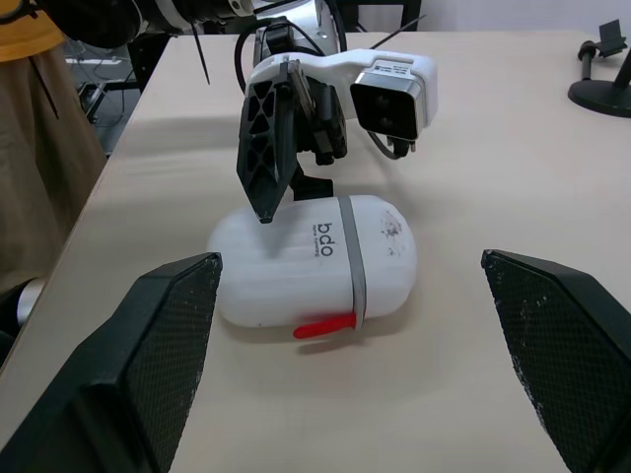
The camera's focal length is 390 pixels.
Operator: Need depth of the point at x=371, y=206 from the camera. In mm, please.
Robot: 211 mm
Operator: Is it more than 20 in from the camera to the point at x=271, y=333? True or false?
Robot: false
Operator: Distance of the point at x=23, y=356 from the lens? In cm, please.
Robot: 19.3 cm
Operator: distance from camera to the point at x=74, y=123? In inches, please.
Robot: 32.1 in
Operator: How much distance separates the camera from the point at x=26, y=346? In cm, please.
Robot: 19.8 cm
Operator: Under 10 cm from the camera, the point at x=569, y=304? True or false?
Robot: true
